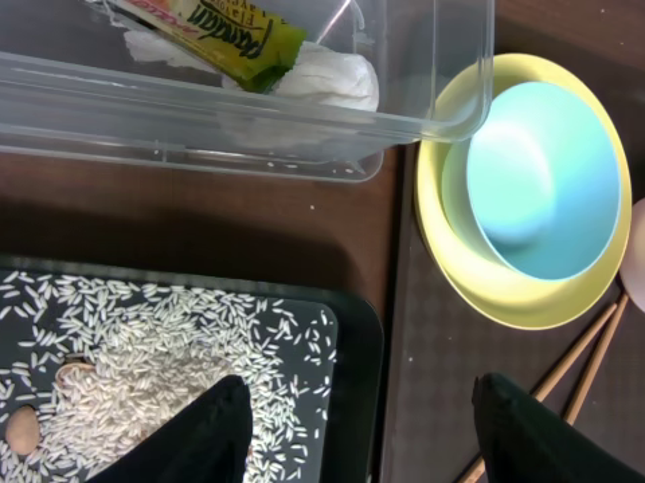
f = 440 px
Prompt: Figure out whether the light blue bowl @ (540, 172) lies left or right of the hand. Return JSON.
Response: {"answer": "right"}

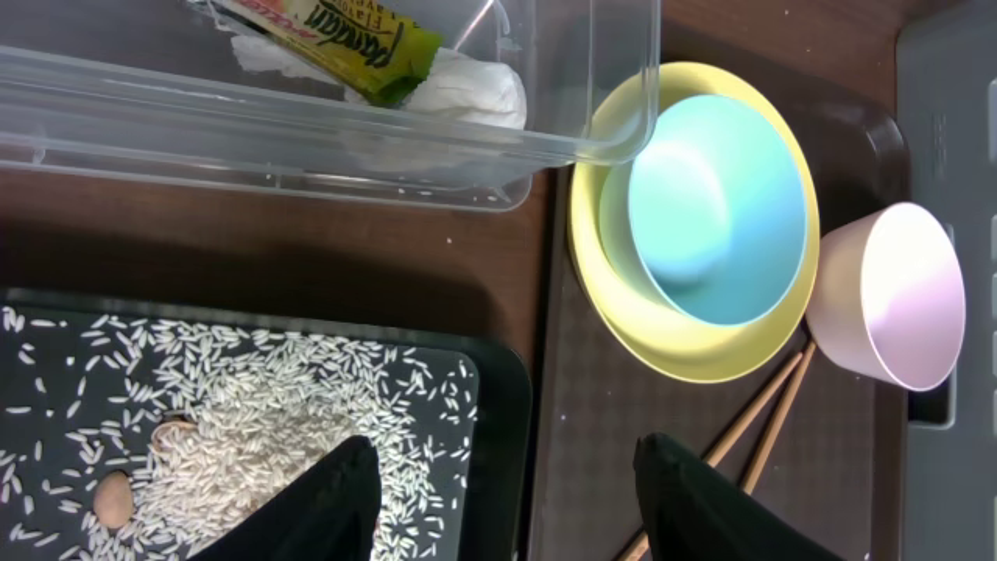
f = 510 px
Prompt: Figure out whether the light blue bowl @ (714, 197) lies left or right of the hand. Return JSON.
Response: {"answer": "right"}

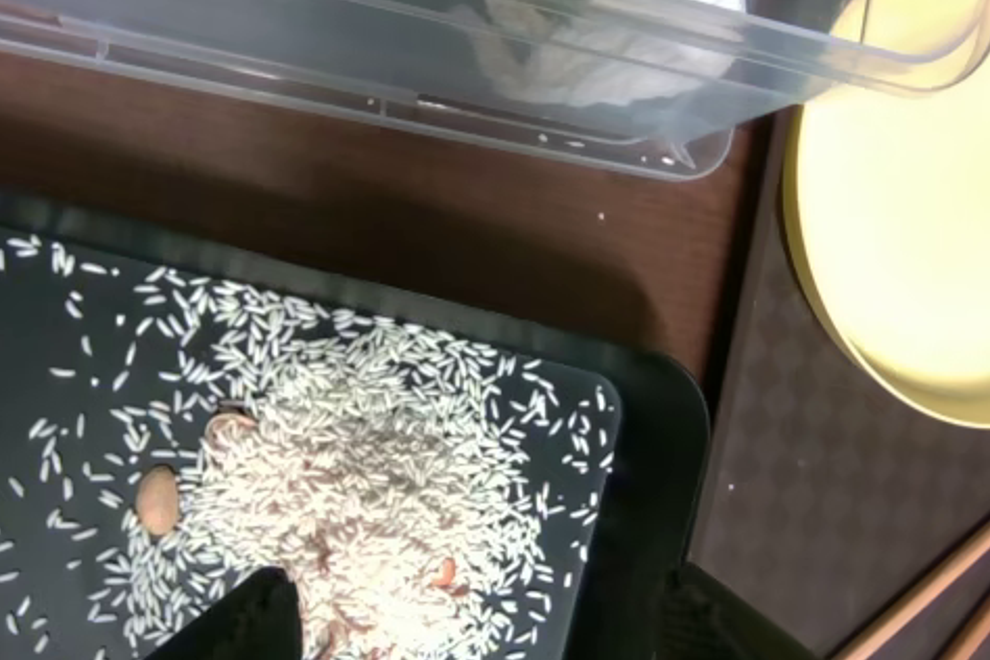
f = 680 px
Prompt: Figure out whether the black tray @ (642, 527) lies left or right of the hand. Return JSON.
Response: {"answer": "right"}

